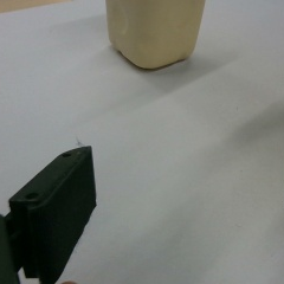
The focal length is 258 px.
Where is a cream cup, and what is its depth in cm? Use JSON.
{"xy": [155, 29], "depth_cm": 24.1}
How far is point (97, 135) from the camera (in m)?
0.212
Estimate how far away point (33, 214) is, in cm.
6.2
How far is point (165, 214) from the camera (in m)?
0.173
